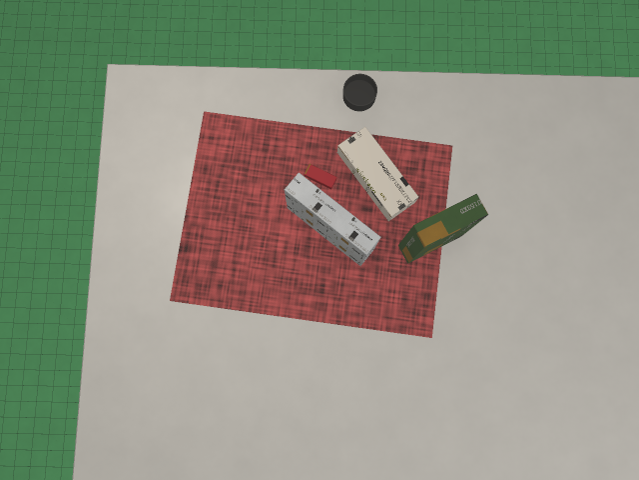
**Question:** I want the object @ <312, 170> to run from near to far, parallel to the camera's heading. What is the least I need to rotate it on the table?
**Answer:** roughly 67 deg

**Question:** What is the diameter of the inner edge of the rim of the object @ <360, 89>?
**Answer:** roughly 5.3 cm

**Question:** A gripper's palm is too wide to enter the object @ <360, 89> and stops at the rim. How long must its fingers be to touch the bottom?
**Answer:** roughly 2.1 cm

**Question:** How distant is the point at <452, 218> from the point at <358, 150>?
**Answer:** roughly 22.1 cm

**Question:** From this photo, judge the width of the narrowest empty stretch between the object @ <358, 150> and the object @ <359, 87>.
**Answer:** roughly 4.1 cm

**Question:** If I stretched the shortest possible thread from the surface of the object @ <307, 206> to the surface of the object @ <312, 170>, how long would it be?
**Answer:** roughly 2.8 cm

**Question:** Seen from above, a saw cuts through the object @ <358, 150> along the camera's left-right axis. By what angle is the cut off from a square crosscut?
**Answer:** roughly 39 deg

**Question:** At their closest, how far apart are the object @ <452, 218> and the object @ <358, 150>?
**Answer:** roughly 4.2 cm

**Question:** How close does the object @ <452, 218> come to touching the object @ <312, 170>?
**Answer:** roughly 14.2 cm

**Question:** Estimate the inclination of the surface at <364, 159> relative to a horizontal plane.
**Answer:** roughly 0 deg

